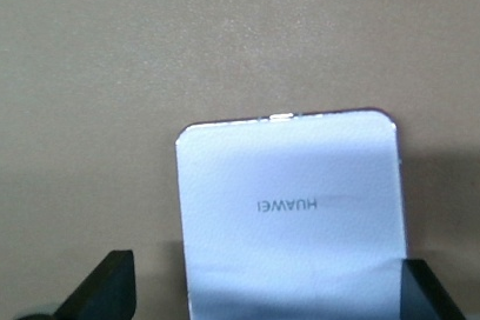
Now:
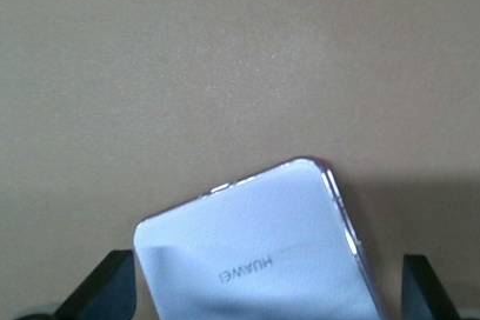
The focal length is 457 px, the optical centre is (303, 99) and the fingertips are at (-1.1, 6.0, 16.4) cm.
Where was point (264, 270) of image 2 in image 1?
[306, 211]
